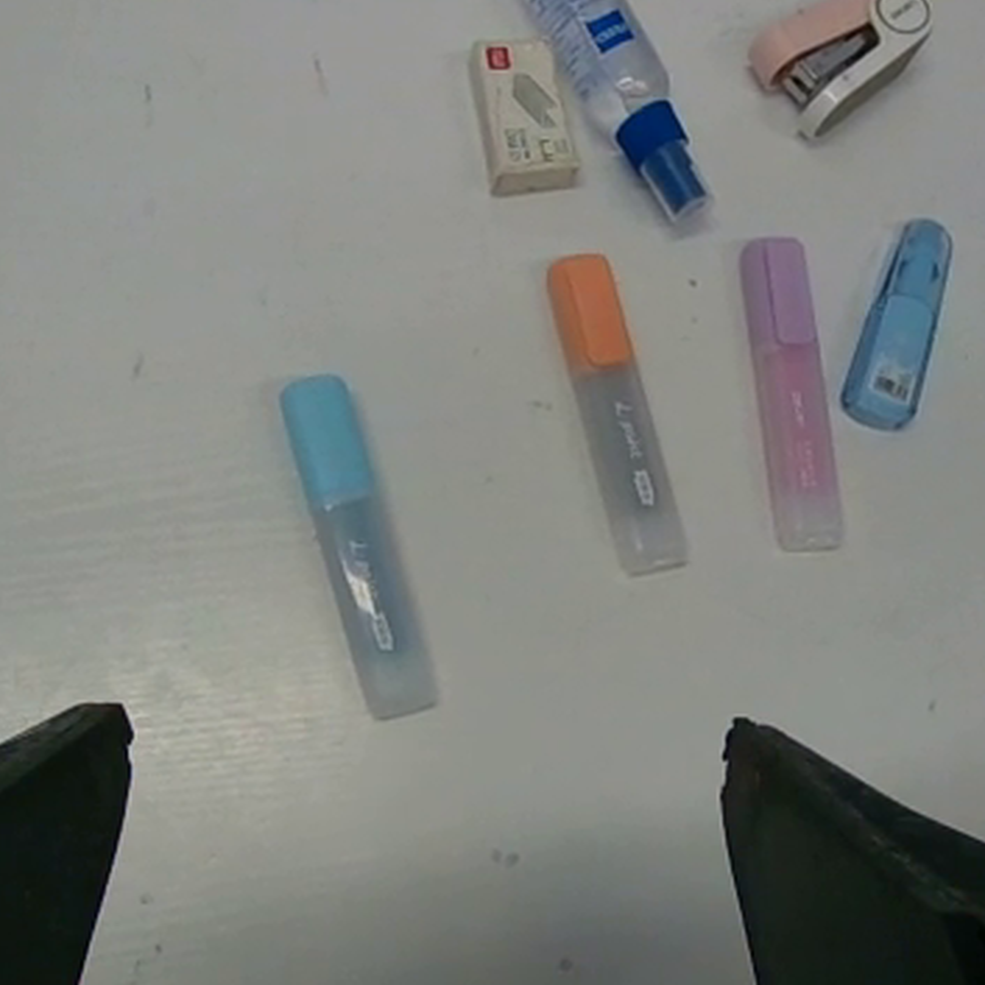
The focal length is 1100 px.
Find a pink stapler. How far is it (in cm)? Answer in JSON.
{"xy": [849, 46], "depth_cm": 41.3}
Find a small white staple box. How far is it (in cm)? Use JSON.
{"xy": [523, 110], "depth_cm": 39.8}
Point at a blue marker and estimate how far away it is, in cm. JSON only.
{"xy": [325, 425], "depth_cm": 37.0}
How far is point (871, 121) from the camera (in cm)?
43.0
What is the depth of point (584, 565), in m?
0.388
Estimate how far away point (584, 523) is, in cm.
39.0
